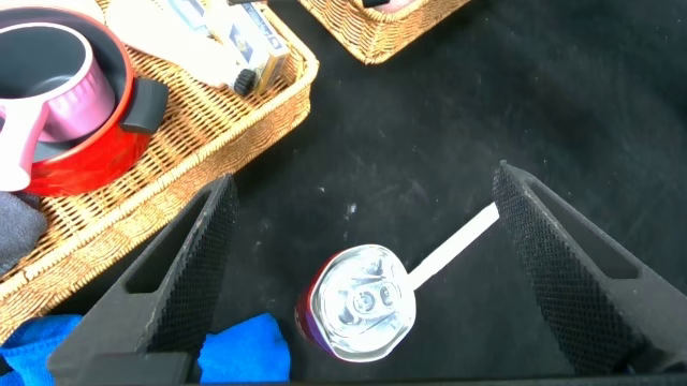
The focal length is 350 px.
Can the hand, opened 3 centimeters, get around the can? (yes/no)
No
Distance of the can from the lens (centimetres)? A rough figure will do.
16 centimeters, roughly.
